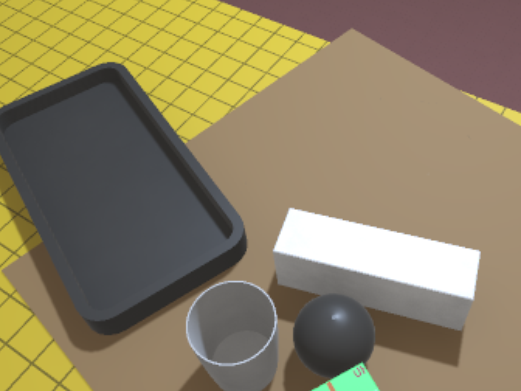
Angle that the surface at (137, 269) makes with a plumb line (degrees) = 90
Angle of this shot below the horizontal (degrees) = 53
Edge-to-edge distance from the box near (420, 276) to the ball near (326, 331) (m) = 0.012
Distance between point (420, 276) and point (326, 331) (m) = 0.077
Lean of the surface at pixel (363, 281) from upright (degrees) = 1
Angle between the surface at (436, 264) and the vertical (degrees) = 90
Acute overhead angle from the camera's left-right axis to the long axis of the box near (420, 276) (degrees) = 20
